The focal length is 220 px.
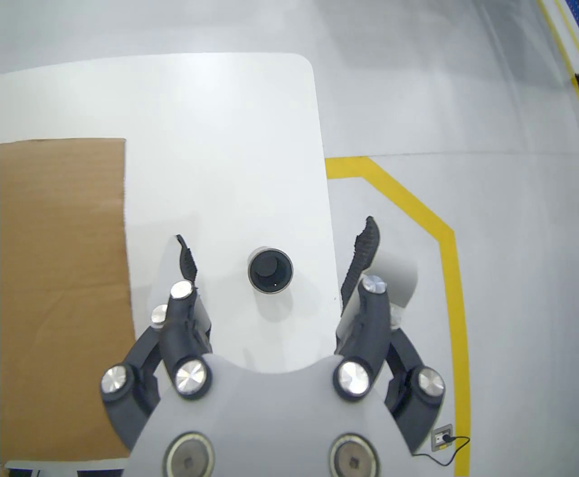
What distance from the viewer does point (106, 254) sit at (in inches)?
5.46

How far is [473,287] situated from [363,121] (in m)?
1.00

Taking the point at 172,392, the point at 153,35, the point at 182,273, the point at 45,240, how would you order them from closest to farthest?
the point at 172,392, the point at 182,273, the point at 45,240, the point at 153,35

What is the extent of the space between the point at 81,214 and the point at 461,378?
1.50 meters

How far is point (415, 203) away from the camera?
1018 millimetres

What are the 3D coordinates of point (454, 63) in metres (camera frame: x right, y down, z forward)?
(1.036, -1.008, 1.164)

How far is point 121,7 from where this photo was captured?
94.9 cm

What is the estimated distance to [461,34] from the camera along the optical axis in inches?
47.41

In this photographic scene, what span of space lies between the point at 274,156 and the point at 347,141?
82.2 centimetres

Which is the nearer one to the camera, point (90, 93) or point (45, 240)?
point (45, 240)

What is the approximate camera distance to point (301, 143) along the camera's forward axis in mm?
327

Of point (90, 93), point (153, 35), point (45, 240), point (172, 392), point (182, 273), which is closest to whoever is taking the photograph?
point (172, 392)

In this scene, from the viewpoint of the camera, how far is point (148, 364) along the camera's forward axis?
76 mm

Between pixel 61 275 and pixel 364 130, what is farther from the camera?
pixel 364 130

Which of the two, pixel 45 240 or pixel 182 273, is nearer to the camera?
pixel 182 273

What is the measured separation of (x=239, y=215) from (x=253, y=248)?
0.05 metres

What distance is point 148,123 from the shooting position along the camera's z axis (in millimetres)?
299

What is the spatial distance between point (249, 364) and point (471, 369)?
1.30 metres

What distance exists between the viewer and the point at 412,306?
965 mm

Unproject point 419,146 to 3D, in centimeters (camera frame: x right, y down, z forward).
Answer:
(70.0, -43.2, 105.7)

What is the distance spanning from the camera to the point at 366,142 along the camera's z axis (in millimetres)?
1021

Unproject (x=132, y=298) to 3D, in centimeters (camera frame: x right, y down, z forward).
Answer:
(-20.5, 9.2, 28.7)

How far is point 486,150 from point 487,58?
27.72 inches
